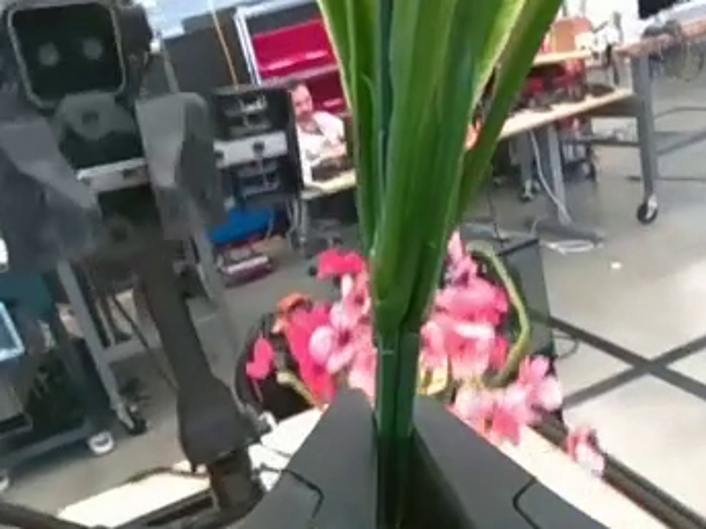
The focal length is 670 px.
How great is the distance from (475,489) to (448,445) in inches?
0.46

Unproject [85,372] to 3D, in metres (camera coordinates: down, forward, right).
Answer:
(0.472, 2.815, -1.171)

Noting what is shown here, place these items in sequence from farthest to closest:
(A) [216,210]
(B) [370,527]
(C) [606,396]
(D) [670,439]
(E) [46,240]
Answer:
1. (C) [606,396]
2. (D) [670,439]
3. (A) [216,210]
4. (E) [46,240]
5. (B) [370,527]

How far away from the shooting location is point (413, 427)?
0.09 meters

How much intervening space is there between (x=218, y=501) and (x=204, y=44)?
14.454 ft

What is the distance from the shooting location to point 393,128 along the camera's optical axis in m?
0.08

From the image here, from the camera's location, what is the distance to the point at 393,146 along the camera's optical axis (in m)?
0.08

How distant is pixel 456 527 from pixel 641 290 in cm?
323.5

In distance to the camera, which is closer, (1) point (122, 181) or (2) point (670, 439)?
(1) point (122, 181)

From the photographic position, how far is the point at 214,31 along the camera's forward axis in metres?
4.70

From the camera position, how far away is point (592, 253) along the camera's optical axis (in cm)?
358.8

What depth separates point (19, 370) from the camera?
2.67m

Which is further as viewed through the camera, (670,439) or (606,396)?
(606,396)

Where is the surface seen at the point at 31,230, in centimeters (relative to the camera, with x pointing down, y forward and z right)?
(-1.3, 24.8, -12.3)

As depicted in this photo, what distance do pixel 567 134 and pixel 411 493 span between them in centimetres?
452.1

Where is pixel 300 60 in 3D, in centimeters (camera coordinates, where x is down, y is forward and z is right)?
(-141.3, 465.0, -36.8)

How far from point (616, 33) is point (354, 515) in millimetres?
3987

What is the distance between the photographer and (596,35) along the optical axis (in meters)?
3.67

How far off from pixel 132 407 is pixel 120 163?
2881 mm

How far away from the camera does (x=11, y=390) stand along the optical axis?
265.4 cm

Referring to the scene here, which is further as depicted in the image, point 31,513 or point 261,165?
point 31,513

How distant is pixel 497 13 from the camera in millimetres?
78

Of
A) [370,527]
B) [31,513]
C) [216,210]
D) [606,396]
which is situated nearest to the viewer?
[370,527]
